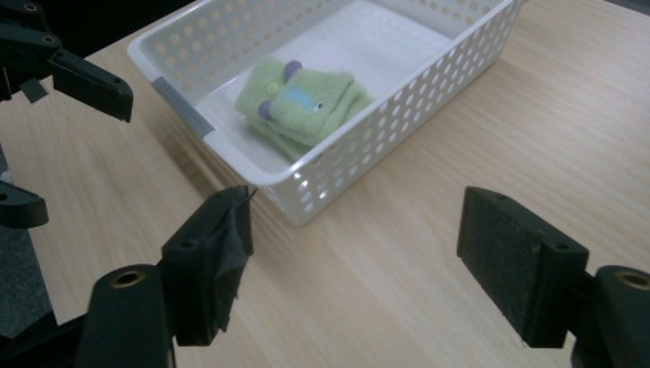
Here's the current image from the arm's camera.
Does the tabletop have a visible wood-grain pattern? Yes, it does
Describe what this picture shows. An open black gripper is over a light wood-grain table, near a white perforated plastic basket with a folded green cloth inside.
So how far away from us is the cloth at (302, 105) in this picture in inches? The cloth at (302, 105) appears at a camera distance of 10.9 inches.
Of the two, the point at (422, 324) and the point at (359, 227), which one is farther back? Between the point at (422, 324) and the point at (359, 227), the greater distance from the camera belongs to the point at (359, 227).
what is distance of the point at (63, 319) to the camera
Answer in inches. The distance between the lens and the point at (63, 319) is 9.8 inches.
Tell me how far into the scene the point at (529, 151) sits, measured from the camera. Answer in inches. The z-distance from the camera to the point at (529, 151) is 10.7 inches.
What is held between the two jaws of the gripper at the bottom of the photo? Nothing, it's empty
